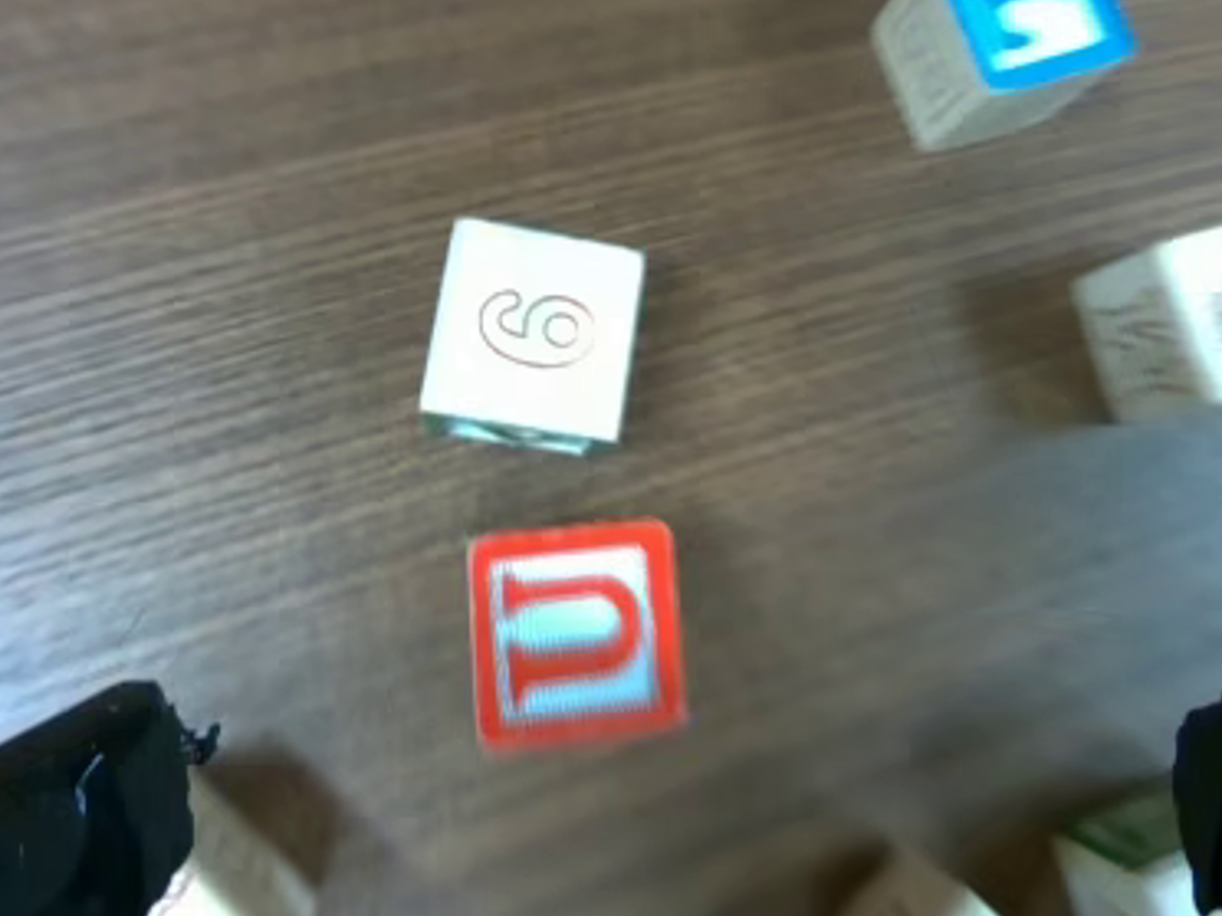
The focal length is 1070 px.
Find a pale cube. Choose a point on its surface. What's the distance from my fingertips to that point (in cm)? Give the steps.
Where the fingertips would meet: pixel (692, 738), depth ≈ 9.5 cm
Pale cube: pixel (543, 290), depth ≈ 16.3 cm
Forward = object depth − fingertip depth = 16.3 − 9.5 = 6.8 cm
Right of the fingertips ≈ -2.3 cm
Down from the fingertips ≈ -4.4 cm
Straight-line distance = √(forward² + right² + down²) = √(6.8² + (-2.3)² + (-4.4)²) = 8.4 cm
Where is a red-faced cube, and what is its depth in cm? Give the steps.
Location: (579, 664)
Edges: (566, 530), (585, 739)
Size in the image = √((585 − 566)² + (739 − 530)²) = 210 px
True size ≈ 3.0 cm
Depth = focal length × true size / size in the image = 1070 × 3.0 / 210 = 15.3 cm
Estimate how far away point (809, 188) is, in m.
0.21
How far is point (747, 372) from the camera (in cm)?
19.8
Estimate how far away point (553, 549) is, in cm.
15.5
